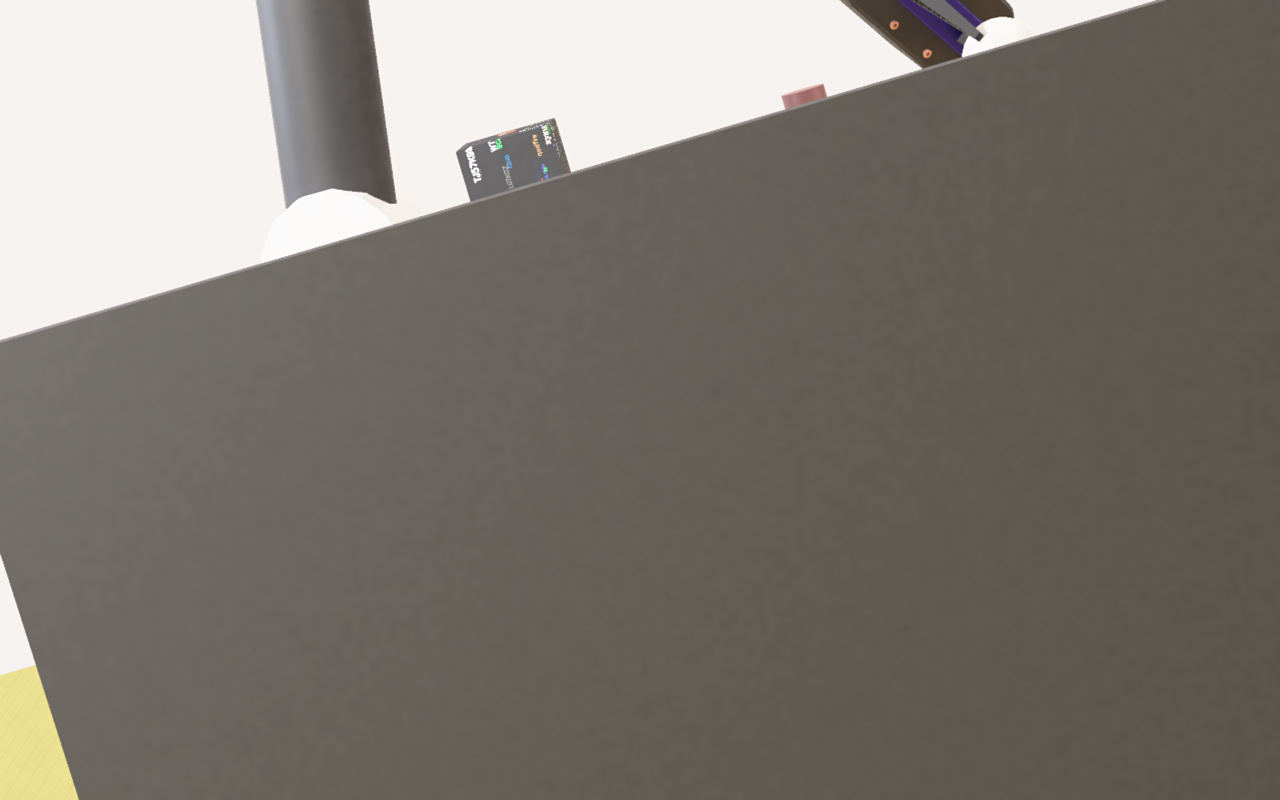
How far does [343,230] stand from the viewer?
6.314 ft

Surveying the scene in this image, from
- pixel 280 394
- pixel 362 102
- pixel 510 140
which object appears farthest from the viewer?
pixel 510 140

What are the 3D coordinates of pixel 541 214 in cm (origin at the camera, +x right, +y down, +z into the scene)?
(-4.4, -8.3, 160.2)

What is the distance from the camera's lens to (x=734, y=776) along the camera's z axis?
64.45 inches

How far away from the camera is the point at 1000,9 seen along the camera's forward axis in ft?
6.517

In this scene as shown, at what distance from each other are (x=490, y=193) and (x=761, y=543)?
2.472 feet

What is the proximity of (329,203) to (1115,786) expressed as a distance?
0.553 meters

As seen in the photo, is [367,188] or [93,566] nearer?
[93,566]

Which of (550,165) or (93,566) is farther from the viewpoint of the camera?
(550,165)

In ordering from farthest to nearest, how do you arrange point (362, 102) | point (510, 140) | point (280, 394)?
point (510, 140) → point (362, 102) → point (280, 394)

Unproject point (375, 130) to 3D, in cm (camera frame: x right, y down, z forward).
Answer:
(-14.4, -14.6, 194.4)

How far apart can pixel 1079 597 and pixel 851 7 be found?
17.65 inches

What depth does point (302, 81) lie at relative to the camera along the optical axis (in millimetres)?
1927

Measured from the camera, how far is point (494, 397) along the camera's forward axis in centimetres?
161.2

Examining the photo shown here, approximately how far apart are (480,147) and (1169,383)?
804 millimetres

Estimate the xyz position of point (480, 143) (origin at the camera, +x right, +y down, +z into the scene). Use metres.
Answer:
(-0.104, -0.168, 2.340)

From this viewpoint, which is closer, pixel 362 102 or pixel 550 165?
pixel 362 102

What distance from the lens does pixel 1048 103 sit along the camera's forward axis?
1603 mm

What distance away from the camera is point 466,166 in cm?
233.2

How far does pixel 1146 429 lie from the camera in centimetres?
162.3

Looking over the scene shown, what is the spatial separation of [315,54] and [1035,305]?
0.491m

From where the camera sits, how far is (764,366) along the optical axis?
5.295ft

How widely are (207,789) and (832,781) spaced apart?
28.5 cm
